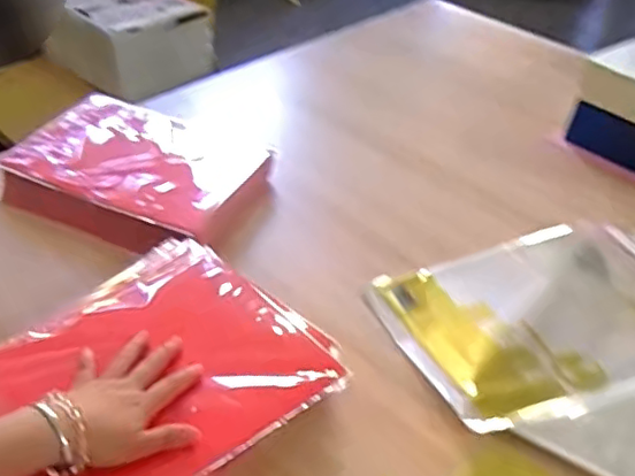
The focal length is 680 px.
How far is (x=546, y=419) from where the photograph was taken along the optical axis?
0.65 m

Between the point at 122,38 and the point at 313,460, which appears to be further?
the point at 122,38

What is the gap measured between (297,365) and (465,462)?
6.65 inches

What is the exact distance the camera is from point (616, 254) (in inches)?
32.87

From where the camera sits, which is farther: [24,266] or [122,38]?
[122,38]

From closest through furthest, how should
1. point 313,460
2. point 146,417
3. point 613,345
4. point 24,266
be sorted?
point 146,417
point 313,460
point 613,345
point 24,266

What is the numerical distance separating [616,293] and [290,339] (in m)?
0.39

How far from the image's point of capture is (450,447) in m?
0.62

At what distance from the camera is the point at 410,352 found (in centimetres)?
70.6

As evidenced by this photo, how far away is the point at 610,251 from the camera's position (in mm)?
837

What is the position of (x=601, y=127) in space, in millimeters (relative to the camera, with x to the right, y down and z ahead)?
(383, -150, 1006)

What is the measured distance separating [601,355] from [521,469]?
0.626ft

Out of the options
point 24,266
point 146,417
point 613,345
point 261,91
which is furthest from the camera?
point 261,91

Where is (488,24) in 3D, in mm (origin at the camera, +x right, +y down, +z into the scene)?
(277, -353, 1199)

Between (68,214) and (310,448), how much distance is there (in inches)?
16.99

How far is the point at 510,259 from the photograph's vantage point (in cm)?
82.8

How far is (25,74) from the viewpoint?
2.11m

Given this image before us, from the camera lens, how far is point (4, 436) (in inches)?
17.83

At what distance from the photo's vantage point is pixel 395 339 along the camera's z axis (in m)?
0.72

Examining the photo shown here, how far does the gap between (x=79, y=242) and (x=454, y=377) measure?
46.9cm

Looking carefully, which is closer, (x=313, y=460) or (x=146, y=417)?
(x=146, y=417)

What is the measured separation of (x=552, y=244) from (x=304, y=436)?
1.356 feet

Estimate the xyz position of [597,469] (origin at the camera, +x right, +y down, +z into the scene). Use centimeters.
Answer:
(23.7, 20.0, 61.3)
